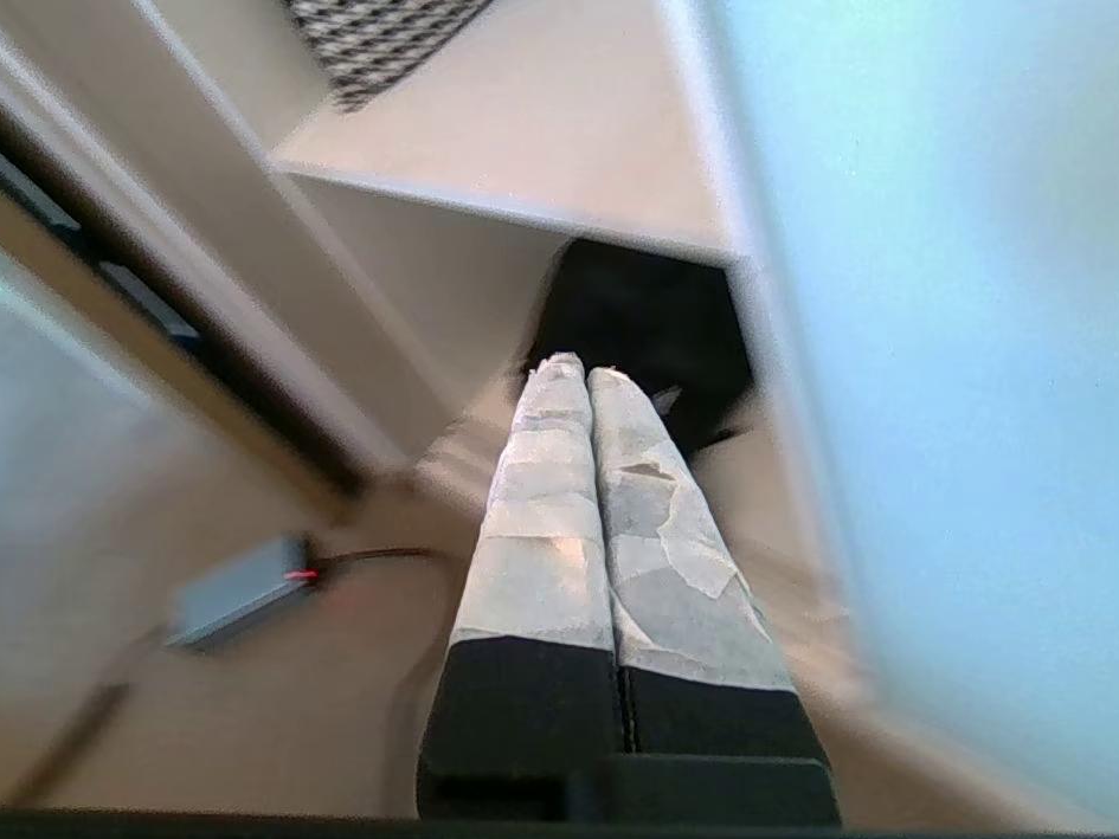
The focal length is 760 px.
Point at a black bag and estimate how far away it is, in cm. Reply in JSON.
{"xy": [636, 309], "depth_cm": 94.7}
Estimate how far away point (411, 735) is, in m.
0.952
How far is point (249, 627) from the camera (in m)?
1.157
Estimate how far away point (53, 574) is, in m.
1.469
